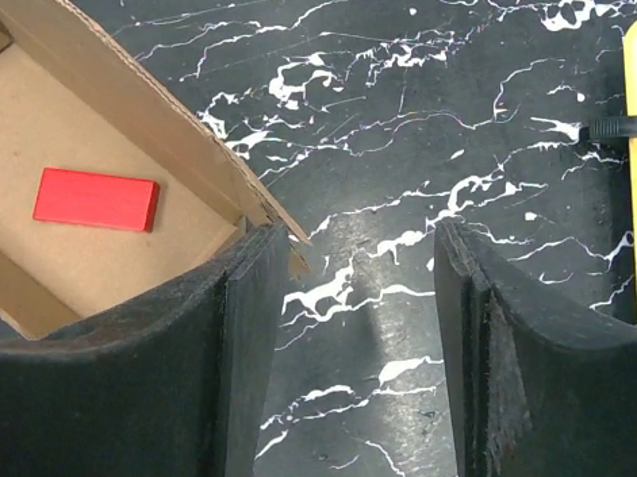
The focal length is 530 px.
**Question:** For a narrow frame that holds only half the photo, right or left, which half should go in so the red block at (71,196) is included?
**Answer:** left

**Question:** Would the red block at (71,196) appear on the left or right if this photo were shown unmirrored?
**Answer:** left

